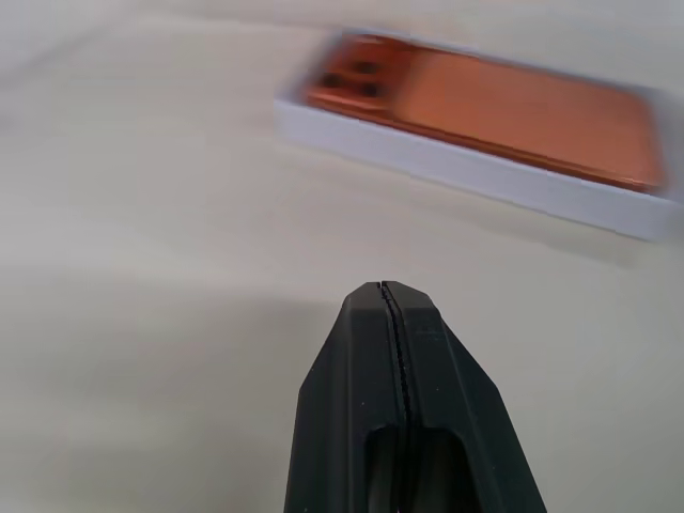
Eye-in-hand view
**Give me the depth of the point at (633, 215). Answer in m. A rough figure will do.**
It's about 0.17 m away.

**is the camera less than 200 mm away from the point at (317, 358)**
Yes

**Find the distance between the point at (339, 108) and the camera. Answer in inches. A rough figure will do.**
Close to 7 in.

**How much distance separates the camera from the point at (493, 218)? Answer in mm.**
I'd estimate 175 mm.

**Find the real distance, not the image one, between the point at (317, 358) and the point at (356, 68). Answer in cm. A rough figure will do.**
About 17 cm apart.

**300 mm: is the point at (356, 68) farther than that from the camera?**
No

